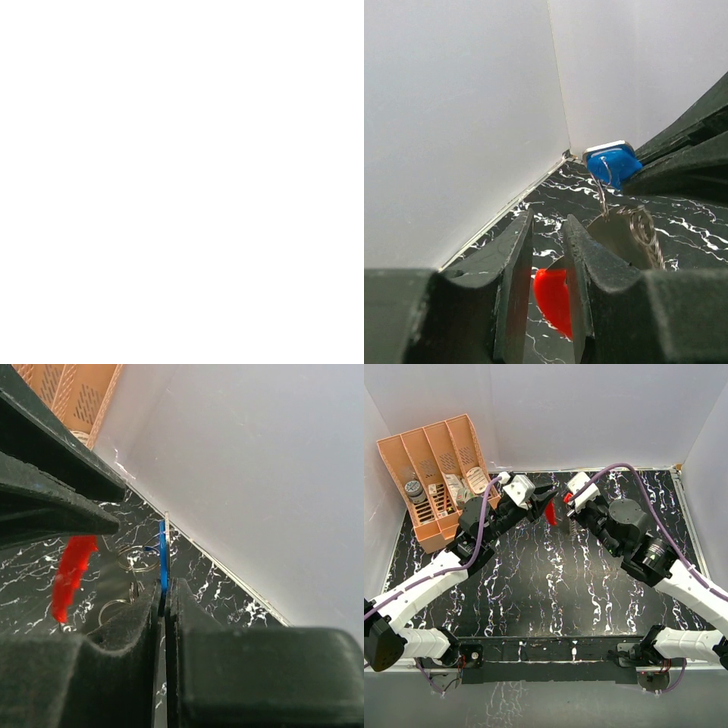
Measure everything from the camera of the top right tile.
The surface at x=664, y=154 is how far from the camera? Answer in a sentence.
The estimated depth of the surface at x=664, y=154 from the camera is 0.141 m.
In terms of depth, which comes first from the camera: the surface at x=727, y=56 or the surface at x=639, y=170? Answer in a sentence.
Out of the surface at x=727, y=56 and the surface at x=639, y=170, closest to the camera is the surface at x=639, y=170.
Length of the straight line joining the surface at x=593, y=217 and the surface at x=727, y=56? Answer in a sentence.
The surface at x=593, y=217 and the surface at x=727, y=56 sit about 0.416 m from each other.
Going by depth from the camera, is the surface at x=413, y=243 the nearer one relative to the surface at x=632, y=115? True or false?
true
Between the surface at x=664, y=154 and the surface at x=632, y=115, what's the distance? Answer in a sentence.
The surface at x=664, y=154 and the surface at x=632, y=115 sit about 0.642 m from each other.
